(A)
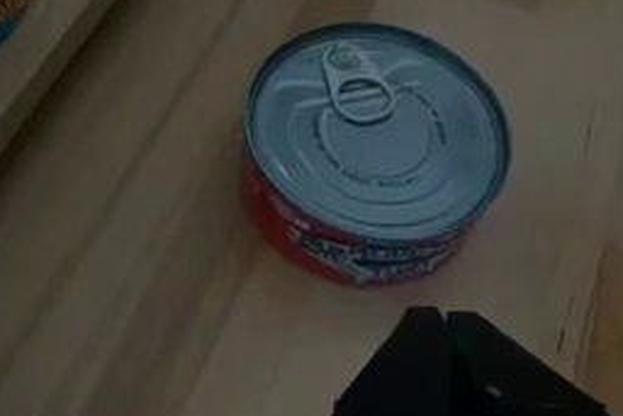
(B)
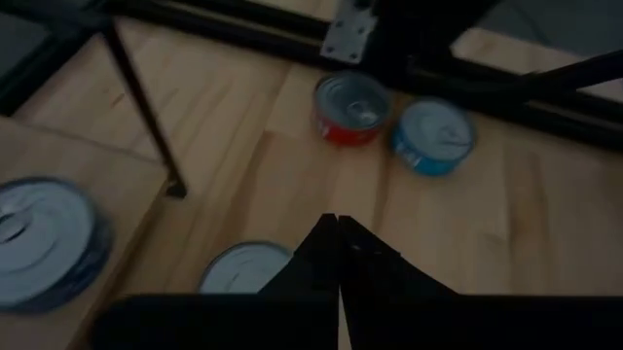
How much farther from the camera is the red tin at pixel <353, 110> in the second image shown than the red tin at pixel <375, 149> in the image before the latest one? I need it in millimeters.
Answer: 90
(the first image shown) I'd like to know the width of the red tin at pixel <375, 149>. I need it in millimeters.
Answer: 83
